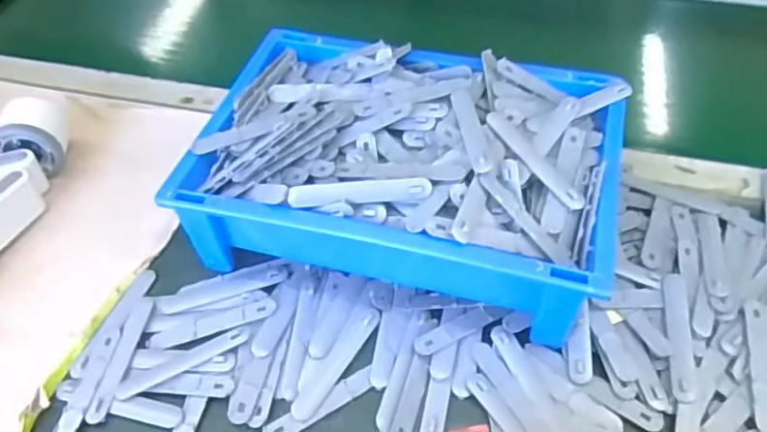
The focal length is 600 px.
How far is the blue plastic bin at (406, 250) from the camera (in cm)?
46.9
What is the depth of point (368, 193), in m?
0.402
